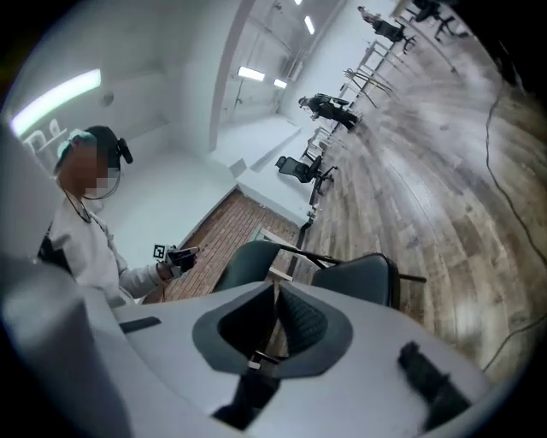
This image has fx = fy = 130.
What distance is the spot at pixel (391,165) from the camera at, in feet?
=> 3.0 ft.
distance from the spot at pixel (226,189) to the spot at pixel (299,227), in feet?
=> 4.5 ft.
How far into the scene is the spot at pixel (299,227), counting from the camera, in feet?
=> 7.4 ft.
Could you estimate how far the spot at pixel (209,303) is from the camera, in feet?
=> 0.2 ft.
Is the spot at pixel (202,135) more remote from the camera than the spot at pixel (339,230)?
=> Yes.
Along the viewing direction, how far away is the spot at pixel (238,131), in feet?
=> 10.1 ft.
